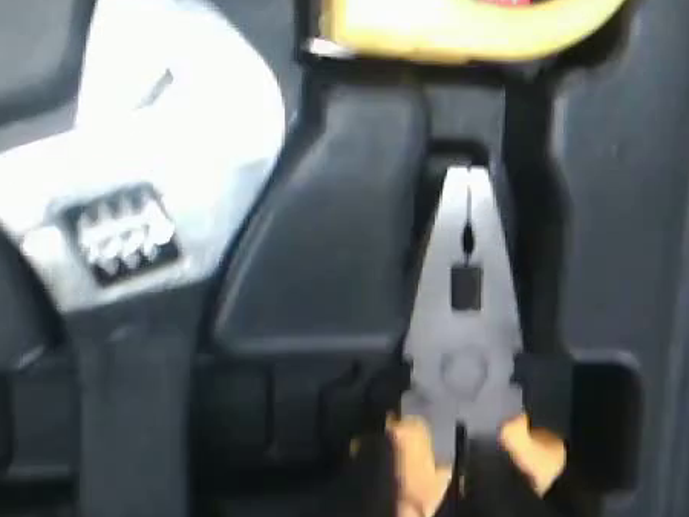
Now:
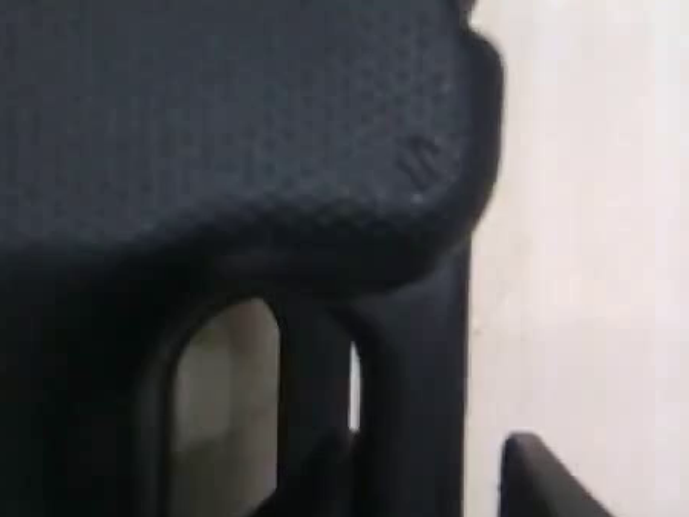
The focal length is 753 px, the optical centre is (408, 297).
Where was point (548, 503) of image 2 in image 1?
on the gripper
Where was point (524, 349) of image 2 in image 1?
out of view
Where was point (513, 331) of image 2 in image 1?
out of view
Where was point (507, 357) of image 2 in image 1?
out of view
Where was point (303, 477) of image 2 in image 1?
on the gripper
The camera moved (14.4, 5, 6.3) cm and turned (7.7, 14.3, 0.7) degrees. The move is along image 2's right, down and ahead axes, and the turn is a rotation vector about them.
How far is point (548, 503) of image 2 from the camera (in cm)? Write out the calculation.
Same point in image 1: it moves with the camera, so can't triangulate
Depth ≈ 9.3 cm
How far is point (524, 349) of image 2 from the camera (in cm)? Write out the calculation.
Same point in image 1: out of view, so can't triangulate
Depth ≈ 22.2 cm
